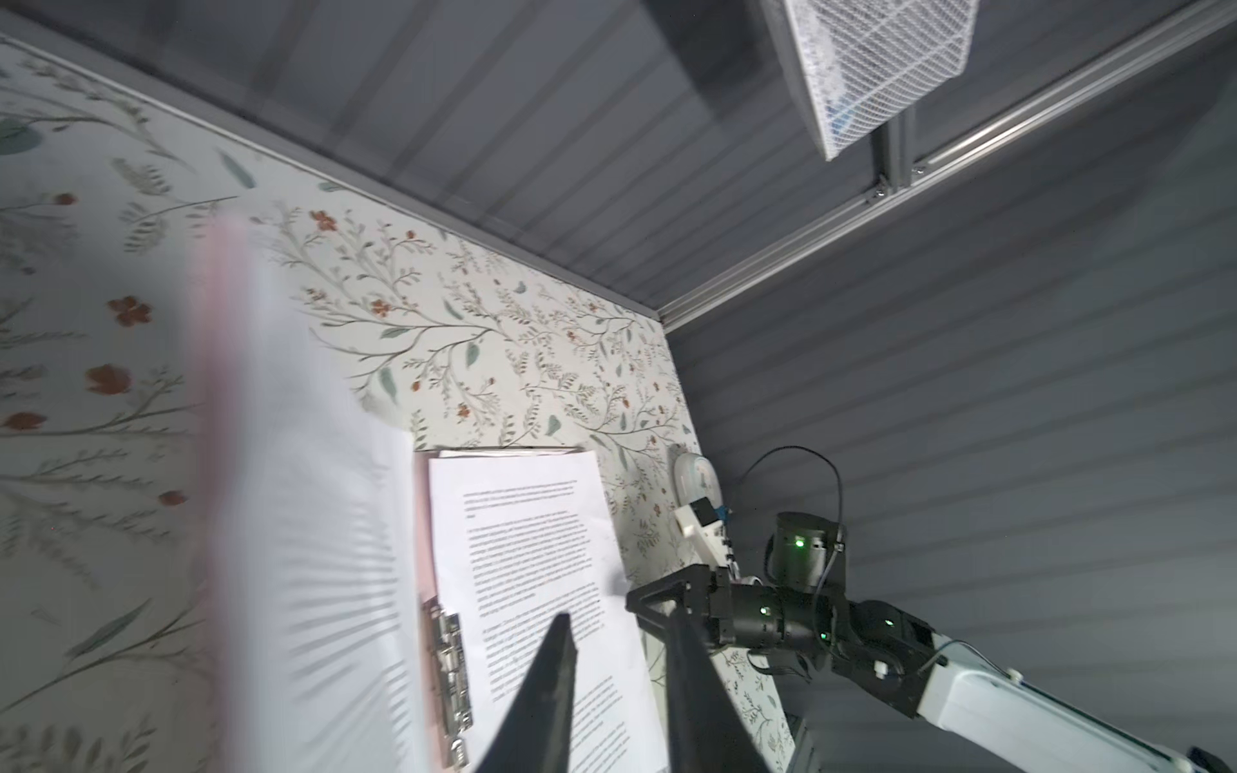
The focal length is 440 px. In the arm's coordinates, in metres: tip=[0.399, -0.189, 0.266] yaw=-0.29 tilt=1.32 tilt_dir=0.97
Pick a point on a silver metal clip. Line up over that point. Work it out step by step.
Silver metal clip: at (444, 623)
Spot straight below the gripper: (227, 724)
Offset right in the image ≈ 0.100 m
Offset up in the image ≈ 0.059 m
Image right, in the arm's axes = (cos(yaw), sin(yaw)) = (cos(-0.29), sin(-0.29)) = (0.958, -0.286)
Image up, in the arm's axes = (-sin(yaw), cos(yaw)) = (0.286, 0.958)
Move = offset right × image right + offset up × image up = 0.100 × (0.958, -0.286) + 0.059 × (0.286, 0.958) = (0.113, 0.028) m
Goal = tip + move = (0.399, -0.189) + (0.113, 0.028) = (0.512, -0.161) m
Length of the move = √(0.113² + 0.028²) = 0.116 m
Lined up before moving (within 0.02 m)? 0.116 ≥ 0.02, so no
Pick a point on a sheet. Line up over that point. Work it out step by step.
Sheet: at (526, 545)
Spot straight below the gripper: (227, 724)
Offset right in the image ≈ 0.164 m
Offset up in the image ≈ 0.131 m
Image right, in the arm's axes = (cos(yaw), sin(yaw)) = (cos(-0.29), sin(-0.29)) = (0.958, -0.286)
Image up, in the arm's axes = (-sin(yaw), cos(yaw)) = (0.286, 0.958)
Move = offset right × image right + offset up × image up = 0.164 × (0.958, -0.286) + 0.131 × (0.286, 0.958) = (0.195, 0.079) m
Goal = tip + move = (0.399, -0.189) + (0.195, 0.079) = (0.594, -0.110) m
Length of the move = √(0.195² + 0.079²) = 0.210 m
Lined up before moving (within 0.02 m)? 0.210 ≥ 0.02, so no
